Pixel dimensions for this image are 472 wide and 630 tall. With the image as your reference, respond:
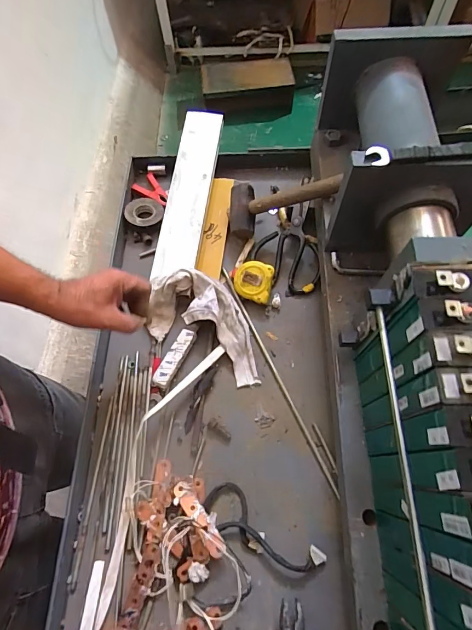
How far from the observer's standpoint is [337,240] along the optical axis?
56.1 cm

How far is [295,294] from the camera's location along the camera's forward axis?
25.99 inches

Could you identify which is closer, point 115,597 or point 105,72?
point 115,597

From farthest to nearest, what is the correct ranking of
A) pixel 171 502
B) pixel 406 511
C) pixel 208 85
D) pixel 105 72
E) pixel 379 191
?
pixel 208 85
pixel 105 72
pixel 171 502
pixel 379 191
pixel 406 511

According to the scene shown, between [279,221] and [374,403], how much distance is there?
0.411 meters

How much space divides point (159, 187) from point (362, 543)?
70.1 centimetres

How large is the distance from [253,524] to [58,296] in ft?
1.341

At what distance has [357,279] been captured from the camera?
1.903 ft

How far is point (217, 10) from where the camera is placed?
200.4 cm

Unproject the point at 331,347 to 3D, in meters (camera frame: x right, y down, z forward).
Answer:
(0.141, 0.048, 0.542)

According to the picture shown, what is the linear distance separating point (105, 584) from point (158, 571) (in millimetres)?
73

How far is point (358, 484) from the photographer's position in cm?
47.3

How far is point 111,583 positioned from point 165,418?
0.731 feet

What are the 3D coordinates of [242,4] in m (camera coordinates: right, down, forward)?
(0.039, -1.783, 2.048)

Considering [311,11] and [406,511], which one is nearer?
[406,511]

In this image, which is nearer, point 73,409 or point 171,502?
point 171,502

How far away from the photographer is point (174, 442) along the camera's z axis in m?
0.574

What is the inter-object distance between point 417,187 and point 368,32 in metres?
0.265

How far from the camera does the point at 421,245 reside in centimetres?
36.1

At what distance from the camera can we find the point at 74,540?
536 millimetres

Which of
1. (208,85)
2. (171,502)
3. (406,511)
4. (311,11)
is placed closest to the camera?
(406,511)

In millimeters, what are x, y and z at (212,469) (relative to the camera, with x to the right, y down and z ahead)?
(-36, 234, 559)

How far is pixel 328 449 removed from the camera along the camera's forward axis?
55.7 centimetres
